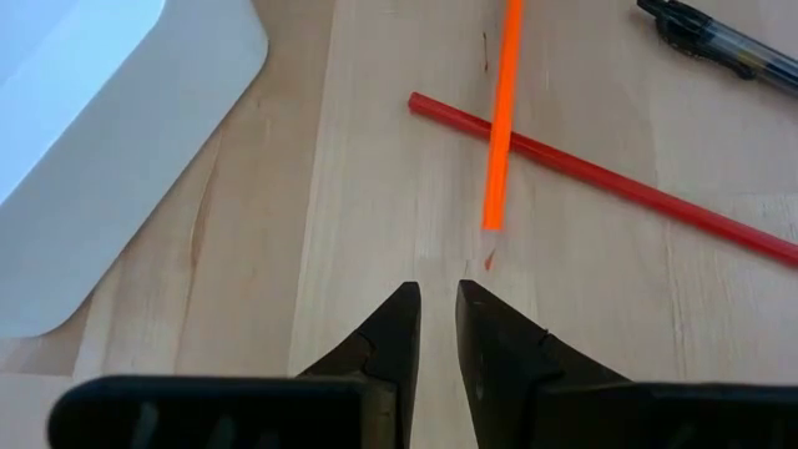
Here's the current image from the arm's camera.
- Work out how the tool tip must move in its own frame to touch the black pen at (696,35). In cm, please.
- The TCP reaches the black pen at (696,35) after a tool-frame translation of 10.9 cm right, 7.4 cm up and 8.4 cm forward.
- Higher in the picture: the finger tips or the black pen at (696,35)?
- In the picture, the black pen at (696,35) appears higher than the finger tips.
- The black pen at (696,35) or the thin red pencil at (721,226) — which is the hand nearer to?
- If you compare the black pen at (696,35) and the thin red pencil at (721,226), the one nearest the gripper jaws is the thin red pencil.
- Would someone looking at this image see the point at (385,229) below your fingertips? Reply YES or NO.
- NO.
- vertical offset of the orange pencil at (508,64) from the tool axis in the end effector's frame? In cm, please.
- From the hand camera's perspective, the orange pencil at (508,64) is offset from the gripper centerline by 6.3 cm up.
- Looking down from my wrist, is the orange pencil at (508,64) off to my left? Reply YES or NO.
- NO
